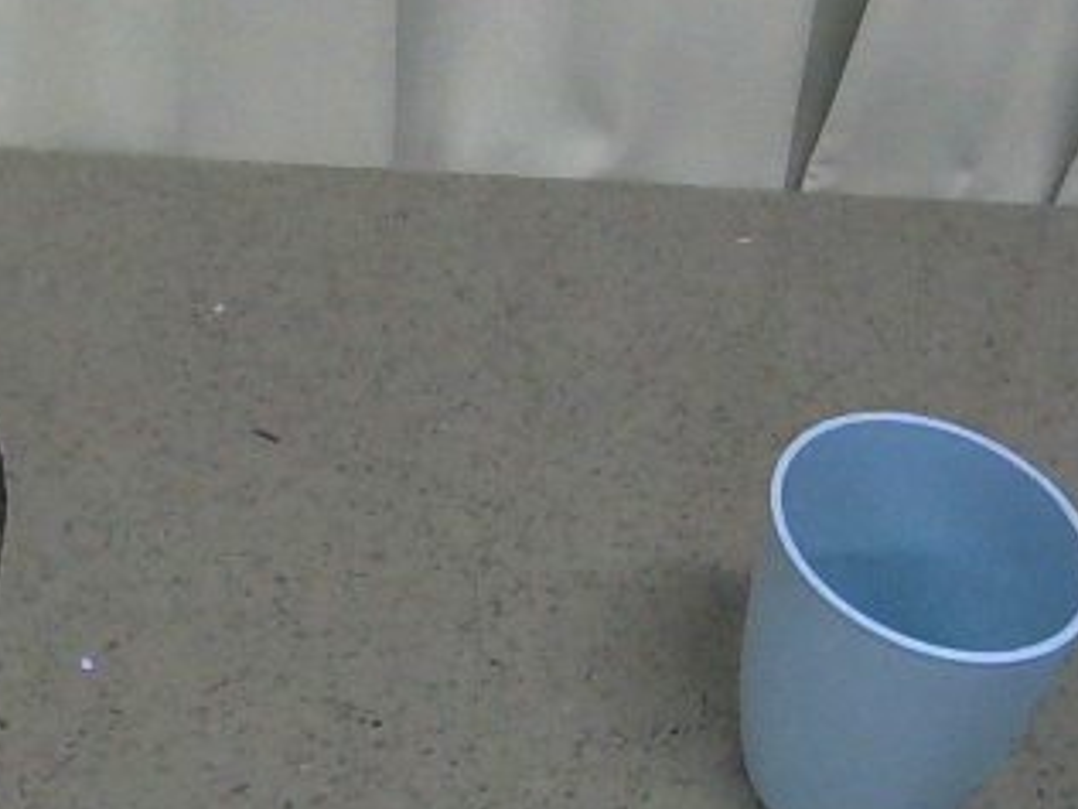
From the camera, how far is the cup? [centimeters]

37.9cm

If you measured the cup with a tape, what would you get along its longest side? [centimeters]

11.7cm

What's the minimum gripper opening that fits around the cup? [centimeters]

7.1cm

